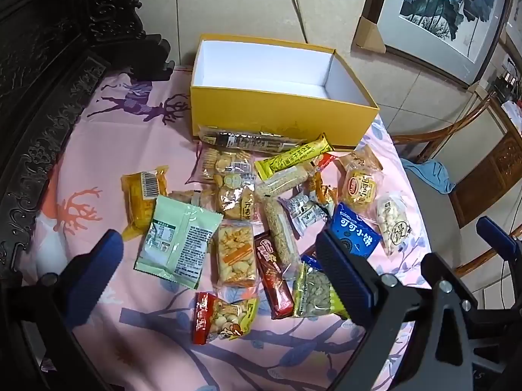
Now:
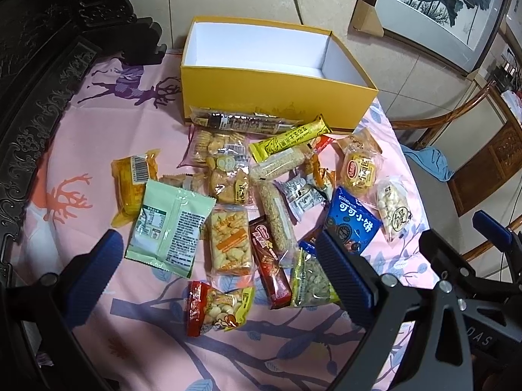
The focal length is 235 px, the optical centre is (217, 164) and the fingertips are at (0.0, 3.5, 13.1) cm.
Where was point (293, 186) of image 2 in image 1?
[296, 203]
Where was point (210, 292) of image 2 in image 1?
[216, 302]
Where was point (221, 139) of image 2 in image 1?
[228, 156]
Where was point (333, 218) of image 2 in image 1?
[334, 233]
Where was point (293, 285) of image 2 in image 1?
[295, 296]
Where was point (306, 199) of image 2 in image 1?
[308, 215]
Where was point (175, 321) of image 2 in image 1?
[182, 330]
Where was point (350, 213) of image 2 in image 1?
[350, 228]
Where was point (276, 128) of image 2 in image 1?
[281, 147]
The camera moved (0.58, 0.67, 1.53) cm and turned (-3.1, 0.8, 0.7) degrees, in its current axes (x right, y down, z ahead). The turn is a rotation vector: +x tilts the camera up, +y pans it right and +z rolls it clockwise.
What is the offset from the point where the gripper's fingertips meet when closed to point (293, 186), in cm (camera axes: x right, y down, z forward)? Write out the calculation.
Match in image 1: (296, 203)
Lens distortion: small
Without the rotation = (296, 203) rotated by (3.1, -0.8, -0.7) degrees = (292, 189)
Disparity in y = 189 - 186 = 3 px, too small to triangulate
Depth by eye ≈ 31.3 cm
Right of the camera ≈ 10.5 cm
Down from the camera ≈ 3.1 cm
From the fingertips = (right, down, depth) - fingertips = (10.5, 3.1, 31.3) - (0.0, 3.5, 13.1) = (10.5, -0.4, 18.2) cm
If I closed now, would that point be between the fingertips? no
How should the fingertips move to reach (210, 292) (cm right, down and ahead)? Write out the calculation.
Match in image 1: (216, 302)
Lens distortion: too large to triangulate
Depth by eye ≈ 24.6 cm
Right of the camera ≈ -0.9 cm
Down from the camera ≈ 15.0 cm
From the fingertips = (right, down, depth) - fingertips = (-0.9, 15.0, 24.6) - (0.0, 3.5, 13.1) = (-0.9, 11.5, 11.5) cm
If I closed now, would that point be between the fingertips? no
